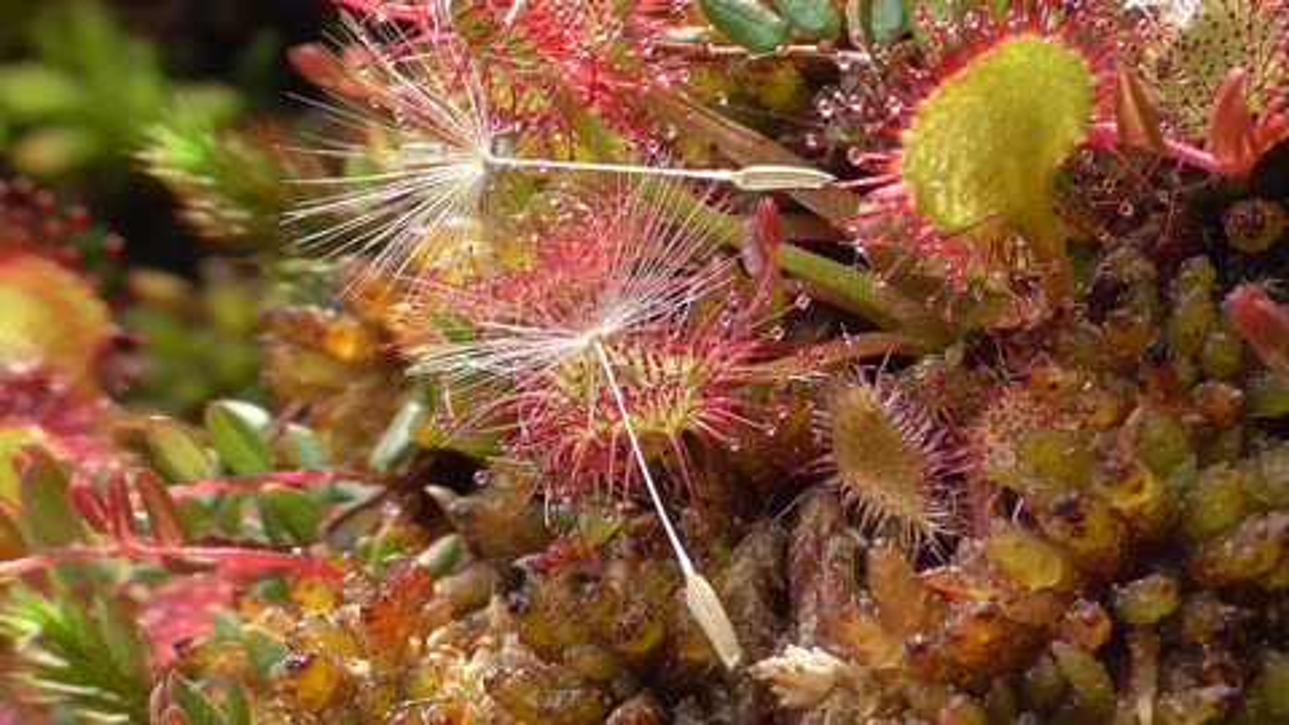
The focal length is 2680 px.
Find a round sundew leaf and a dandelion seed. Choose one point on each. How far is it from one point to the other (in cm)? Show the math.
Round sundew leaf: at (1000, 140), depth: about 8.6 cm
Dandelion seed: at (600, 361), depth: about 9.2 cm
Gap in the image plane: about 1.5 cm
Depth gap = 9.2 - 8.6 = 0.6 cm
Total distance = sqrt(gap in the image plane^2 + depth gap^2) = sqrt(1.5^2 + 0.6^2) = 1.6 cm
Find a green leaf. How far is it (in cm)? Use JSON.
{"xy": [46, 498], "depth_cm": 10.6}
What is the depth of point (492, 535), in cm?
10.1
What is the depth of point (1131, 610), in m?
0.085
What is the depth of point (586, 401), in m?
0.092
